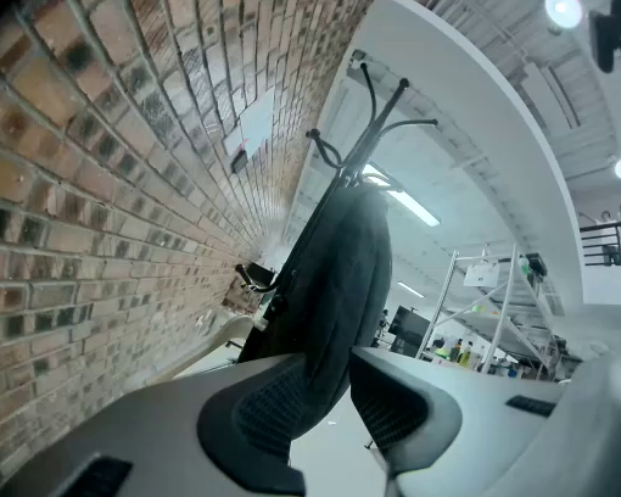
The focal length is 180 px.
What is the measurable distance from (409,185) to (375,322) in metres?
2.56

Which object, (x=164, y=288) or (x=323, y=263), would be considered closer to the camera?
(x=323, y=263)

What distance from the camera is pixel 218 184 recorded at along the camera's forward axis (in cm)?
72.2

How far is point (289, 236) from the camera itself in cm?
477.2

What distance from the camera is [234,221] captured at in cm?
116.9

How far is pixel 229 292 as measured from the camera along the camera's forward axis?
6.885ft

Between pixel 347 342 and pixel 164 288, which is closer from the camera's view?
pixel 347 342

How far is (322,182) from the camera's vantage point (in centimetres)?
321.4

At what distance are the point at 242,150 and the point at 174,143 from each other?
39.1 centimetres

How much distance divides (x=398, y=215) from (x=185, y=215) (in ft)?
10.19

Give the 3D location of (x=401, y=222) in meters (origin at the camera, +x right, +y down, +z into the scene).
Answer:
(1.642, -0.499, 3.100)

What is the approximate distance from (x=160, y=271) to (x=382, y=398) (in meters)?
0.81

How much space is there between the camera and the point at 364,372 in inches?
2.99

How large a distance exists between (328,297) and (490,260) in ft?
5.71

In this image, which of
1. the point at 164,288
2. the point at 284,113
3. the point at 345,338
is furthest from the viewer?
the point at 284,113

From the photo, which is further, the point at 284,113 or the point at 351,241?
the point at 284,113

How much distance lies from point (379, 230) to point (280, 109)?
0.89 m

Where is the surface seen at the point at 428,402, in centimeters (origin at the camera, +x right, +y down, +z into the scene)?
(3.7, 5.0, 4.0)

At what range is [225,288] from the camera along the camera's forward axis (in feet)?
6.20

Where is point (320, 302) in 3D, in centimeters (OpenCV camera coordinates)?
(1.2, 6.3, 20.7)

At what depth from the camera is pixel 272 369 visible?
7.4cm

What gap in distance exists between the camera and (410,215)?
2.77 m

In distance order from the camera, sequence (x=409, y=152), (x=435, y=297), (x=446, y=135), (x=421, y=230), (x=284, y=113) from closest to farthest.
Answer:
(x=284, y=113) < (x=446, y=135) < (x=409, y=152) < (x=421, y=230) < (x=435, y=297)
